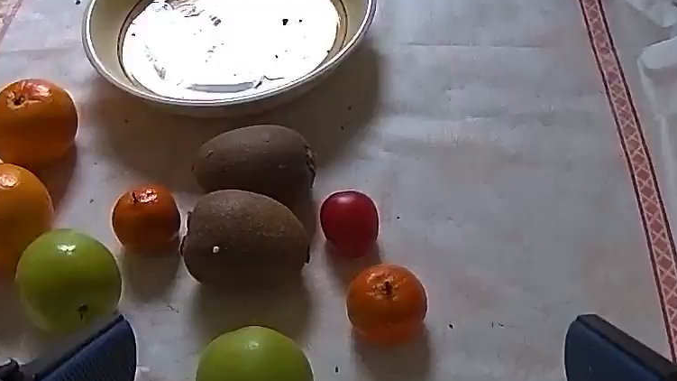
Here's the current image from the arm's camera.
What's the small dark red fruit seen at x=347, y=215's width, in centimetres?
3.0 centimetres
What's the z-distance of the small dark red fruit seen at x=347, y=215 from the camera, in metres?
0.348 metres
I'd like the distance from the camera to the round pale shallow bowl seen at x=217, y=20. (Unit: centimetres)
47.0 centimetres
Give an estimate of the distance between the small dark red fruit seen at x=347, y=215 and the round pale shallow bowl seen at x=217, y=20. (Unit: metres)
0.200 metres
